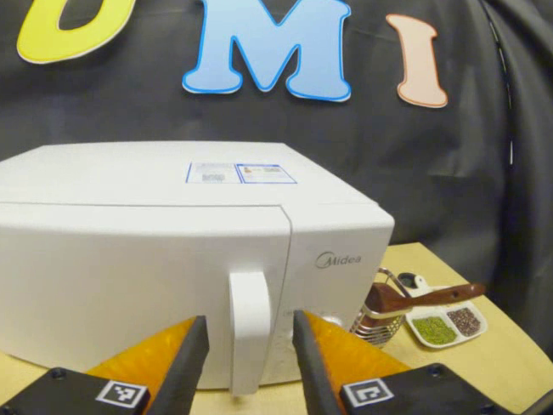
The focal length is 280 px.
> Estimate how far from the lens the spot at (155, 178) is.
1) 4 cm
2) 20 cm
3) 12 cm
4) 7 cm
2) 20 cm
> What's the depth to the spot at (194, 88)?
1) 79 cm
2) 28 cm
3) 47 cm
4) 17 cm
3) 47 cm
> am i right that the spot at (428, 175) is further from camera than the spot at (183, 248)
1) No
2) Yes
2) Yes
> How far away does the spot at (211, 230) sit from the point where this was shot?
1) 15 cm
2) 6 cm
3) 9 cm
1) 15 cm
> So how far away from us is the spot at (63, 169) in this picture?
1) 20 cm
2) 86 cm
3) 42 cm
1) 20 cm
> In this image, is the spot at (456, 169) over 100 cm away from the camera?
1) Yes
2) No
2) No
> Give me the direct distance from the spot at (211, 230) to the spot at (428, 175).
1) 66 cm
2) 107 cm
1) 66 cm
